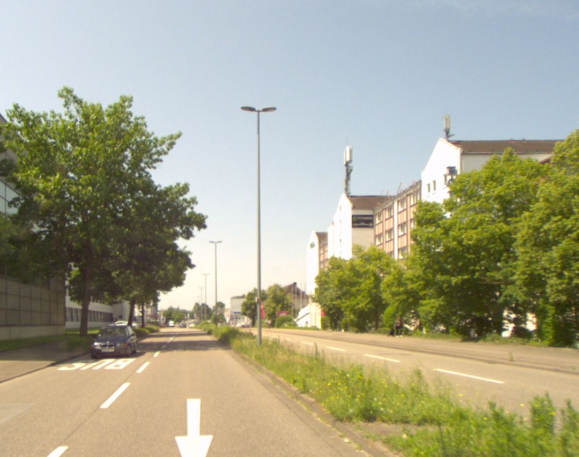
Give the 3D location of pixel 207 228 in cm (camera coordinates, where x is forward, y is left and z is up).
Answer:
(3107, 545, -3)

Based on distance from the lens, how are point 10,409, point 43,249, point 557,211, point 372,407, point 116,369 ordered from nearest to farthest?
point 372,407, point 10,409, point 116,369, point 557,211, point 43,249

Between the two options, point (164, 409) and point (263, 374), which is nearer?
point (164, 409)

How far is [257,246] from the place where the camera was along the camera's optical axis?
20949mm

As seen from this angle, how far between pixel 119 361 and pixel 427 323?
24.5 meters

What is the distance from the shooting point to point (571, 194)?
2245 cm

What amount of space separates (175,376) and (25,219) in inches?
656

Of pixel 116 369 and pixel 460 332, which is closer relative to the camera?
pixel 116 369

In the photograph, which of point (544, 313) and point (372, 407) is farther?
point (544, 313)

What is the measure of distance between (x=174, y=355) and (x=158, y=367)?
512 cm

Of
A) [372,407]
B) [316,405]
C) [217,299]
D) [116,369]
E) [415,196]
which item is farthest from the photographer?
[415,196]

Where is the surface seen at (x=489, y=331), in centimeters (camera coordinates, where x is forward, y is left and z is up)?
(3300, -1205, -670)

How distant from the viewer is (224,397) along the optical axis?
9761 mm

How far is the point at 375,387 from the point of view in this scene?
23.5ft

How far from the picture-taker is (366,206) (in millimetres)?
72561

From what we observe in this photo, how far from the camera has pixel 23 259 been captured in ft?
87.0

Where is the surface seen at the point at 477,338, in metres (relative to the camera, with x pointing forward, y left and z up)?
(29.80, -10.32, -6.46)

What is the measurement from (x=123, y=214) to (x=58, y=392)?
20809 mm

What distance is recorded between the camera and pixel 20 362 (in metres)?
16.1

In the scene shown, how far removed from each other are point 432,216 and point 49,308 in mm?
31703

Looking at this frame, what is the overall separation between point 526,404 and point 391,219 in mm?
57573

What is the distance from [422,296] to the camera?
3917cm

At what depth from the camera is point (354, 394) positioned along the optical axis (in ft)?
24.0
